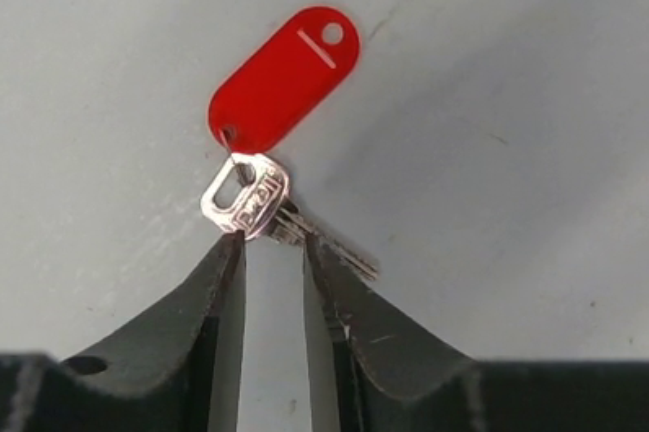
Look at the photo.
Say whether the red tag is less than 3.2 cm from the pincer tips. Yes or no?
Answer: no
